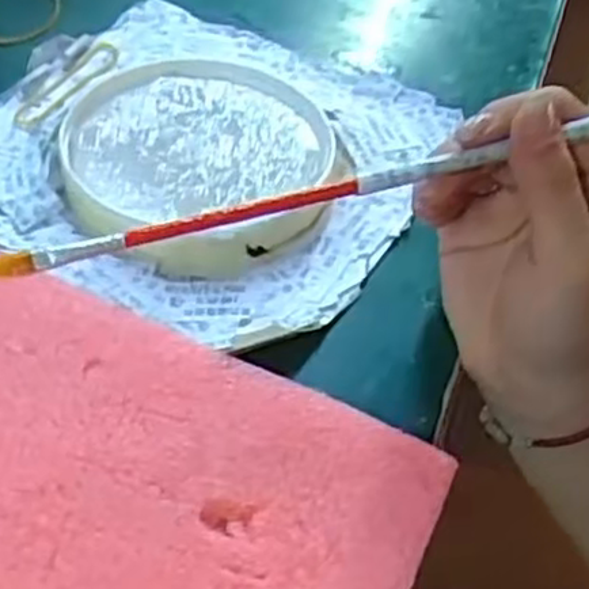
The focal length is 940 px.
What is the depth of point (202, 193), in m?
0.418
